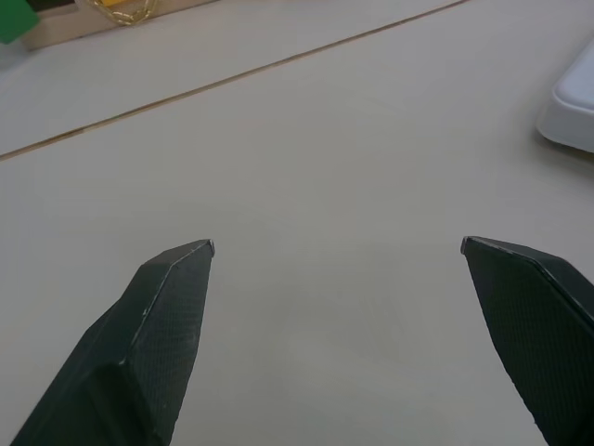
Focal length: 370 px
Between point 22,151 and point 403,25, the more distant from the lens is point 403,25.
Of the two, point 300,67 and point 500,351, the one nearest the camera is point 500,351.
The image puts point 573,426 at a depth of 6 centimetres.
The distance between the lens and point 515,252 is 8 centimetres.
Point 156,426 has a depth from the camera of 6 centimetres.
